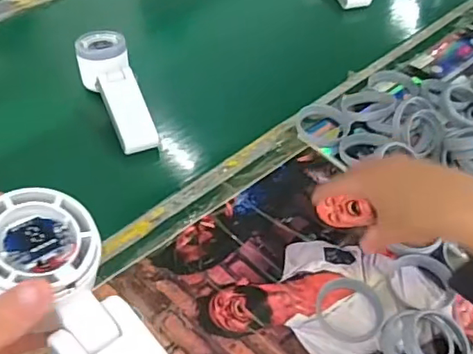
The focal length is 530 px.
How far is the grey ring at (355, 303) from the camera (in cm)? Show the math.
Opposite edges: (350, 278), (350, 343)
Real span: about 5.7 cm
Span in pixels = 343 - 278 = 65 px
Depth = focal length * real span / span in pixels = 530 * 5.7 / 65 = 46.5 cm
